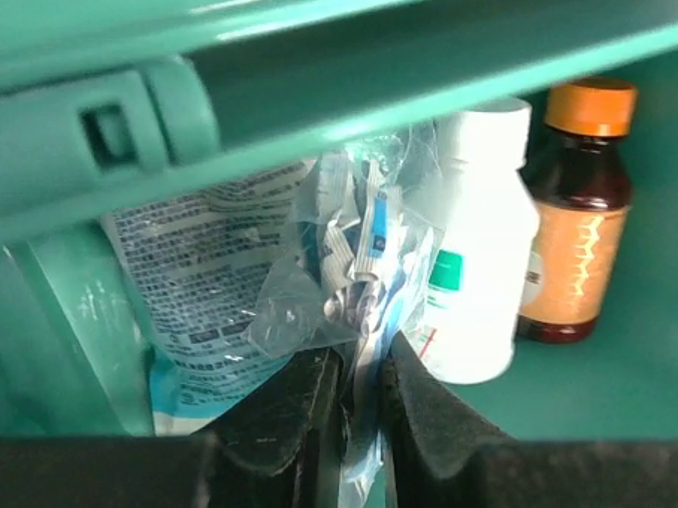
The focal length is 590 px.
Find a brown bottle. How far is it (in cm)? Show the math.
Location: (580, 184)
Edge pixels: (538, 208), (626, 213)
Apparent size = sqrt((626 - 538)^2 + (213 - 208)^2) = 88 px
Real size ≈ 3.2 cm
Distance from the camera = focal length * real size / apparent size = 590 * 3.2 / 88 = 21.5 cm
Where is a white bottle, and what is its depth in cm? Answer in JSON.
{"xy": [480, 206], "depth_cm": 18.8}
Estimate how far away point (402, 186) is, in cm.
13.8
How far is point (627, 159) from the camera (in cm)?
20.7
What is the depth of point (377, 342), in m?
0.120
